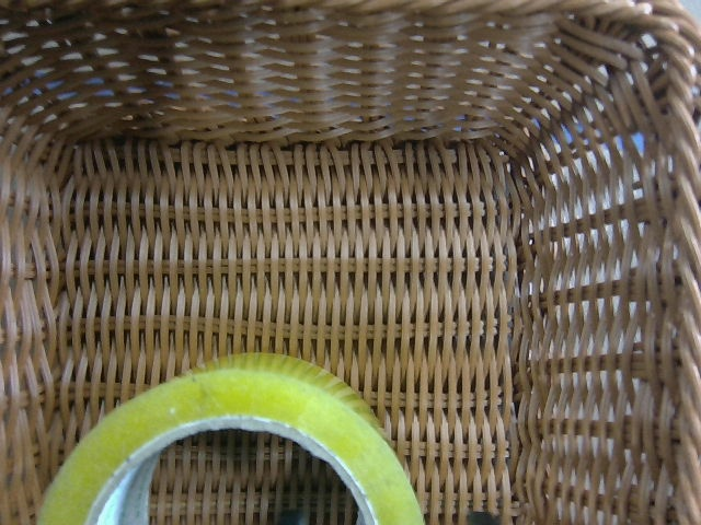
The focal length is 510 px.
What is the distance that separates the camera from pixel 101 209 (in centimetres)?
19.3

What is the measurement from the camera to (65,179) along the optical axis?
7.57 inches

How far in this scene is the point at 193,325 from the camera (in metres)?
0.190

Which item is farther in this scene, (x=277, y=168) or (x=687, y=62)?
(x=277, y=168)

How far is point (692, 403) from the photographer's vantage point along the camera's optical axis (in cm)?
13.7

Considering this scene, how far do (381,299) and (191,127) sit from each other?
3.78 inches

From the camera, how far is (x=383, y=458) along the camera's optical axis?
13.7 cm

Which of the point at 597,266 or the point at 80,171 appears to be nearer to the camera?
the point at 597,266

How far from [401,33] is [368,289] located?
90mm

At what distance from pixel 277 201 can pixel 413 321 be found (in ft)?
0.228

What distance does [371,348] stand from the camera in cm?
19.6

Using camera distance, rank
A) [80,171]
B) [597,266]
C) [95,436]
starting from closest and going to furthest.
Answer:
[95,436] < [597,266] < [80,171]

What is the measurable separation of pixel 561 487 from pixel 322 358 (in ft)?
0.309

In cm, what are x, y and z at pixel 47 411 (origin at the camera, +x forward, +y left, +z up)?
(18.3, 11.0, -5.3)

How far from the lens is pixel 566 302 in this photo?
6.95 inches

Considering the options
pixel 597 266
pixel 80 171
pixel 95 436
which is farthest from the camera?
pixel 80 171

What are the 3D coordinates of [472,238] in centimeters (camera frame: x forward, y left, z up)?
(19.7, -4.7, 1.0)

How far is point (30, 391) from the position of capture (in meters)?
0.178

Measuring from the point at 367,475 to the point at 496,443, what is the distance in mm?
79

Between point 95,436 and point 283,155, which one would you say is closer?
point 95,436

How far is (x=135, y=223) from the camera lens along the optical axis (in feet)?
0.628

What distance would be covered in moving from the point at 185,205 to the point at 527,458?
16.0 centimetres

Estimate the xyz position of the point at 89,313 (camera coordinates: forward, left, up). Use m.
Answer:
(0.188, 0.097, -0.018)
